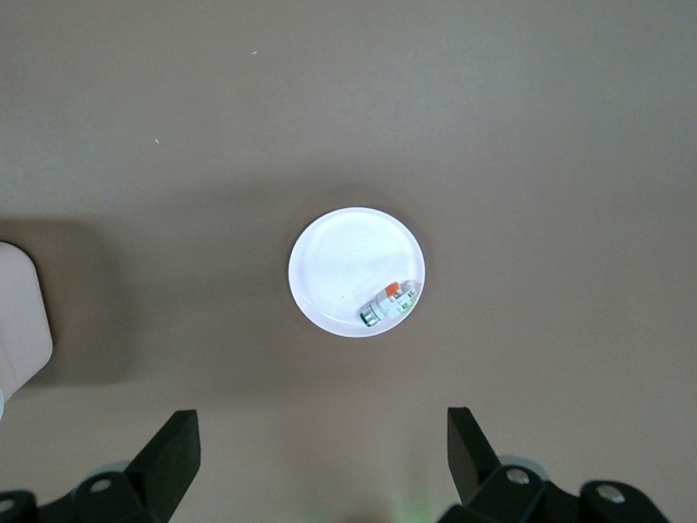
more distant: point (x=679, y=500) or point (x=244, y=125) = point (x=679, y=500)
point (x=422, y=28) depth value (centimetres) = 50.8
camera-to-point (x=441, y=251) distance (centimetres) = 58.4
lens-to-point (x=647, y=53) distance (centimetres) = 51.5
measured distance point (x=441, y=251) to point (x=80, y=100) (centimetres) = 50.9
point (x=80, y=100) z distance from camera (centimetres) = 53.0
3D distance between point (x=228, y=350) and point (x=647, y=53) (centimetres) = 68.0
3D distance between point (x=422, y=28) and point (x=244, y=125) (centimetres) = 24.9
